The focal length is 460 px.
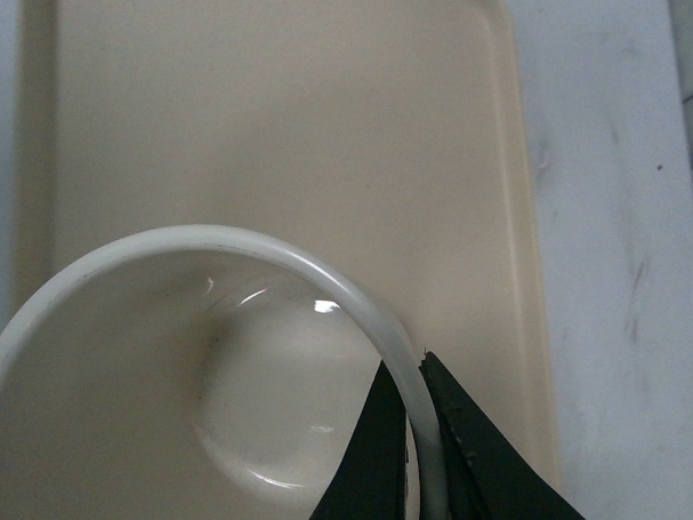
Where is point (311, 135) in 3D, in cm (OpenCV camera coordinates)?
(-1.6, -5.8, 21.2)

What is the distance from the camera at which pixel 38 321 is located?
0.265 feet

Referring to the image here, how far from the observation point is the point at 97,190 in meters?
0.180

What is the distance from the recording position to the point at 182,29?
20.1cm

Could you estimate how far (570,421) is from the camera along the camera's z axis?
0.238 metres

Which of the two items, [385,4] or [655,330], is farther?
[655,330]

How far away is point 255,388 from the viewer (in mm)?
159

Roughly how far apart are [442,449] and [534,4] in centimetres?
28.5

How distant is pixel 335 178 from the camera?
0.212m

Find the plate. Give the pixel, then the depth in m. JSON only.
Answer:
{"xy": [330, 118], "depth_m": 0.217}

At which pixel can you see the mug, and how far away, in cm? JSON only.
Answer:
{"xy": [273, 312], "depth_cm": 16.5}

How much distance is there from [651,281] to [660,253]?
0.021 meters

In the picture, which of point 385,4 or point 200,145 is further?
point 385,4

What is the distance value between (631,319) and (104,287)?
0.276 metres

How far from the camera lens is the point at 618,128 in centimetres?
27.8

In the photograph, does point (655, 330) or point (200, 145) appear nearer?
point (200, 145)

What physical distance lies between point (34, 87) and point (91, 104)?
0.065ft

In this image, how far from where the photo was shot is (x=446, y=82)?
0.785 ft

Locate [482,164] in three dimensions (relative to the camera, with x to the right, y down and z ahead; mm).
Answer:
(72, -51, 238)
